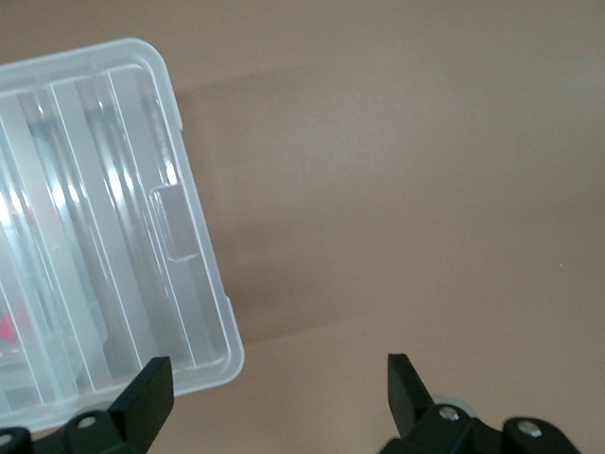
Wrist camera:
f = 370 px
1. Please give distance of the surface at (574, 37) from the surface at (282, 136). No need to be exact.
approx. 497 mm
2. Say how far the surface at (336, 365) is from the surface at (158, 302). No need to be exact.
approx. 312 mm
3. Is the surface at (446, 164) less than 400 mm away from where the picture was taken?
no
4. Depth to the surface at (158, 302), please. No need to be exact.
approx. 569 mm
